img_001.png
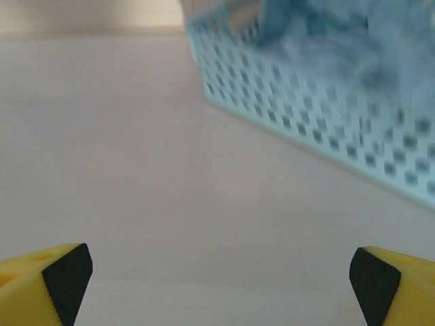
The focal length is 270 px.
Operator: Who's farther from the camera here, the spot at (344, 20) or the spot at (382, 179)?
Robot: The spot at (344, 20)
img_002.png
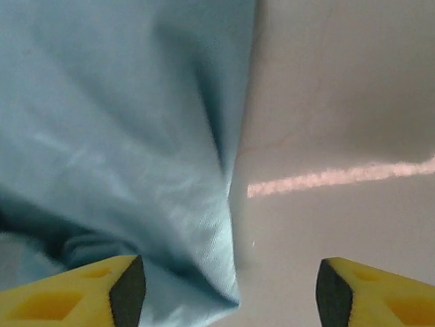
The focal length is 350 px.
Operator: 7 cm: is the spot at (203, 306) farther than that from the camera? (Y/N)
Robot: Y
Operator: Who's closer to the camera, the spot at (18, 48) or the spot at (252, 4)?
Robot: The spot at (252, 4)
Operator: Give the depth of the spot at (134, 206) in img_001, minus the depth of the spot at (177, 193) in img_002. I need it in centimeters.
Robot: 9.2 cm
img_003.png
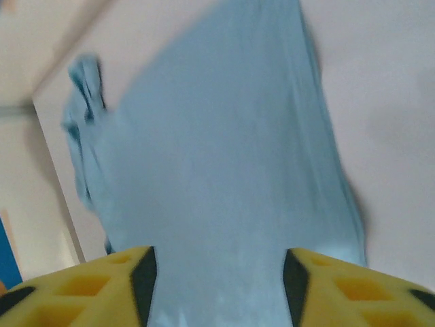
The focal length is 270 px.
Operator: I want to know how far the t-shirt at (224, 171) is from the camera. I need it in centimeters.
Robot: 34.0 cm
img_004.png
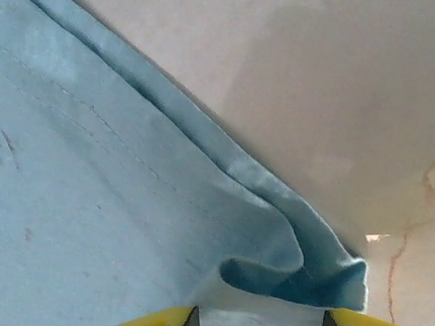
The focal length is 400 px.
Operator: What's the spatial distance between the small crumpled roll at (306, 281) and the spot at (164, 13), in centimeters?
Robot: 7.5 cm
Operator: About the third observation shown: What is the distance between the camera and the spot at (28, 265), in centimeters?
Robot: 65.5 cm
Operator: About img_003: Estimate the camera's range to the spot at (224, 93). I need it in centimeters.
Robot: 31.4 cm
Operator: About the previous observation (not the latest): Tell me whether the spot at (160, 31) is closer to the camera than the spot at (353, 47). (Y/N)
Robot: N
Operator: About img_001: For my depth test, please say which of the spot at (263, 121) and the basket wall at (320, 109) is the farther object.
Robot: The spot at (263, 121)
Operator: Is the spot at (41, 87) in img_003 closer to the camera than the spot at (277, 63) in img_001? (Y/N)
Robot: N
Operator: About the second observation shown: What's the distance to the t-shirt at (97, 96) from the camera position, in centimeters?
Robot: 12.7 cm
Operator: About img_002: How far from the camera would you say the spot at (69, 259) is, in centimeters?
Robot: 16.9 cm
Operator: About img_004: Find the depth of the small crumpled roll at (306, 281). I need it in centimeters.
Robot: 10.5 cm
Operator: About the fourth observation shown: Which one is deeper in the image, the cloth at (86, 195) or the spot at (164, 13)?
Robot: The cloth at (86, 195)
